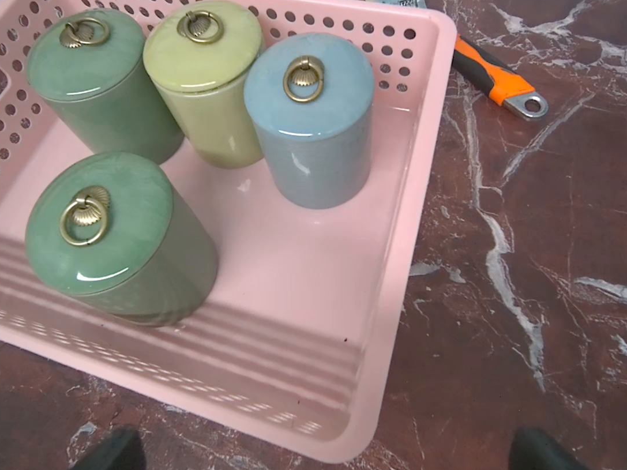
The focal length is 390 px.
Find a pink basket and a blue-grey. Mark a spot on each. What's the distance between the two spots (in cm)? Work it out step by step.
Pink basket: at (416, 185), depth ≈ 20.6 cm
Blue-grey: at (311, 119), depth ≈ 22.0 cm
Gap across the image ≈ 6.7 cm
Depth gap = 22.0 - 20.6 = 1.4 cm
Straight-line distance = sqrt(gap across the image^2 + depth gap^2) = sqrt(6.7^2 + 1.4^2) = 6.8 cm
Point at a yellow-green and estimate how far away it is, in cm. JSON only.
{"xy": [205, 71], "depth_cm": 24.1}
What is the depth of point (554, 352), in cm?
24.6
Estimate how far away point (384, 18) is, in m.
0.269
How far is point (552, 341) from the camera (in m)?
0.249
